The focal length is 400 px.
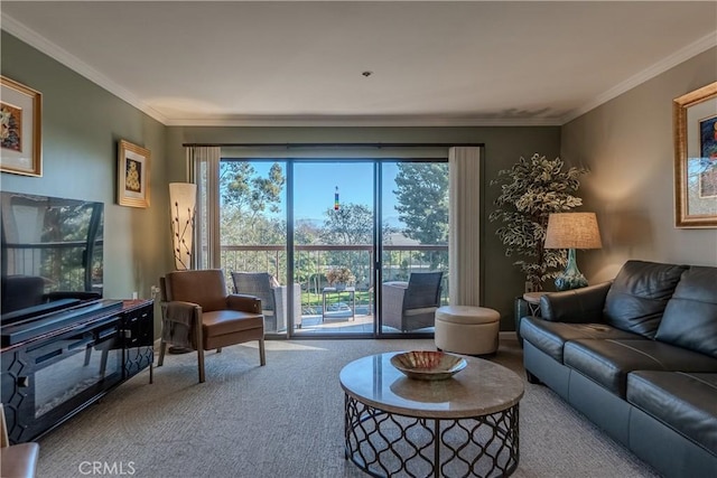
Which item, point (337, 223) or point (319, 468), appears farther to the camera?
point (337, 223)

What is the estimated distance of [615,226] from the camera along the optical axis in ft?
11.9

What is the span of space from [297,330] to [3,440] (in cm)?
318

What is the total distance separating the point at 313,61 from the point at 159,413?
269cm

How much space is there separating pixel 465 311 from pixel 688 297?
1761 millimetres

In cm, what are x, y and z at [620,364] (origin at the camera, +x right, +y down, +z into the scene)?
(138, 66, 209)

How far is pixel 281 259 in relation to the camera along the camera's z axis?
15.2 feet

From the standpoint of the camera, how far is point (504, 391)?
194 centimetres

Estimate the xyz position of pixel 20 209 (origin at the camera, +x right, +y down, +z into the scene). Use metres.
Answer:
(-1.86, -0.16, 2.19)

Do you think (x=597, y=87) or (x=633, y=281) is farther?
(x=597, y=87)

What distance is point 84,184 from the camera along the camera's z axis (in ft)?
10.3

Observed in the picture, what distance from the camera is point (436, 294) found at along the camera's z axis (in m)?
4.58

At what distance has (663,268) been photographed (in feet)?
9.21

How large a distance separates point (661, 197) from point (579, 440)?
79.0 inches

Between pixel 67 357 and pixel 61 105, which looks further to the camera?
pixel 61 105

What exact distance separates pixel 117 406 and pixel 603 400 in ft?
10.1

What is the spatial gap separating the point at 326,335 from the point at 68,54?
344 cm

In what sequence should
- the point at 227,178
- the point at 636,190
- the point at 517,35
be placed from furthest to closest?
the point at 227,178 → the point at 636,190 → the point at 517,35

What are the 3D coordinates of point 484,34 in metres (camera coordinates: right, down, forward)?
(0.81, -1.32, 2.55)

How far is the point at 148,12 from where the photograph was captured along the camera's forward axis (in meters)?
2.29

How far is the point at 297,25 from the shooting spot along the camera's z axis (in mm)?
2449

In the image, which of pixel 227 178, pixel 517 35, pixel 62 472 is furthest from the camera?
pixel 227 178

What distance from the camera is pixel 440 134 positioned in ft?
14.9
